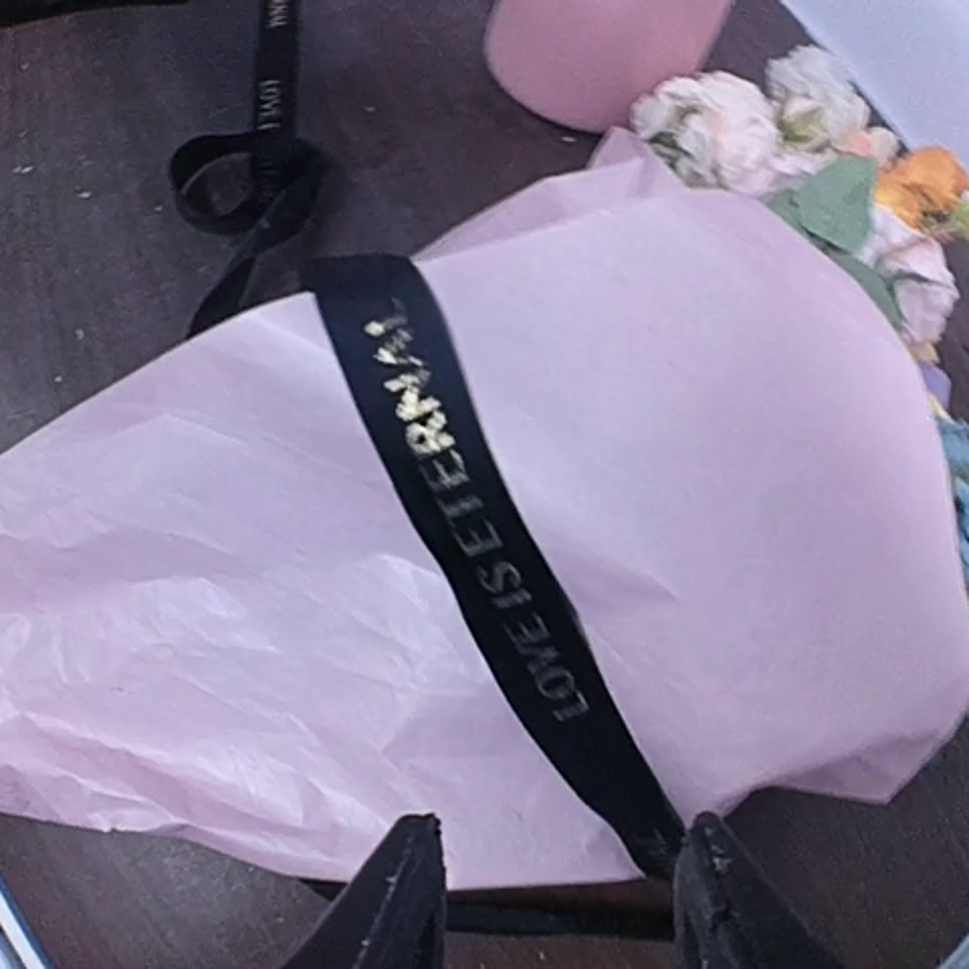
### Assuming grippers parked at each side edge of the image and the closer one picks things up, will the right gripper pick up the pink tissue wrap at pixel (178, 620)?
No.

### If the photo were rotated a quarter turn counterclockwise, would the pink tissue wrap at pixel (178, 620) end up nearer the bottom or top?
Bottom.

